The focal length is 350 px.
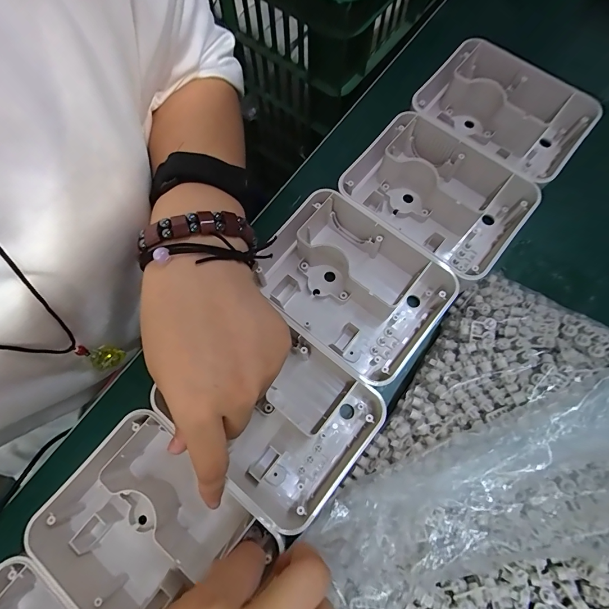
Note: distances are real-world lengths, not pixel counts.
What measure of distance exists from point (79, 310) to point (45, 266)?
3.8 cm

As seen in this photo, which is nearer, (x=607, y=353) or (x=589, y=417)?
(x=589, y=417)

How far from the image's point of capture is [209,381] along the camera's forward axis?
16.8cm

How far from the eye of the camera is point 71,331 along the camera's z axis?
196 mm

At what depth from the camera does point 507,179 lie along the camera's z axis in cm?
27.0

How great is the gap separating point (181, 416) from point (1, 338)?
89 mm

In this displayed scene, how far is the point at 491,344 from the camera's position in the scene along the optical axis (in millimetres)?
221

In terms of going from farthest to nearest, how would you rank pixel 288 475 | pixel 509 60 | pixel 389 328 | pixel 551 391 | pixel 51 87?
1. pixel 509 60
2. pixel 389 328
3. pixel 288 475
4. pixel 551 391
5. pixel 51 87

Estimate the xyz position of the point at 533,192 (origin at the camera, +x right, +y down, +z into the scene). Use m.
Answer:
(0.173, -0.084, 0.264)

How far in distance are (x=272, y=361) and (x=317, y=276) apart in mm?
113

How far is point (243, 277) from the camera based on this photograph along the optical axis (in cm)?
19.2

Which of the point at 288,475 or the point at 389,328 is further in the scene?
the point at 389,328

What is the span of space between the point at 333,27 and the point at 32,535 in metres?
0.425

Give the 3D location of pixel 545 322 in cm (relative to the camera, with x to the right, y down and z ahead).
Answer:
(15.3, 1.2, 22.2)

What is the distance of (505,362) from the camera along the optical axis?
211 millimetres

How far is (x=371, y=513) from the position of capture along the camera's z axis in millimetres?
188

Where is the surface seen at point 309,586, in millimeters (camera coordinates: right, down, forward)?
(2, 123, 153)

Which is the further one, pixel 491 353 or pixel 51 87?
pixel 491 353

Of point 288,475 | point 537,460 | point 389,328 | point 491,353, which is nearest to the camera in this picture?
point 537,460

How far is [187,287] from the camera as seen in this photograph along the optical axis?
172 millimetres

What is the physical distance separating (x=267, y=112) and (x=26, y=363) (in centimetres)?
44.3

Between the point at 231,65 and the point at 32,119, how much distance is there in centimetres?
17.9

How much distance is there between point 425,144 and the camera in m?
0.292
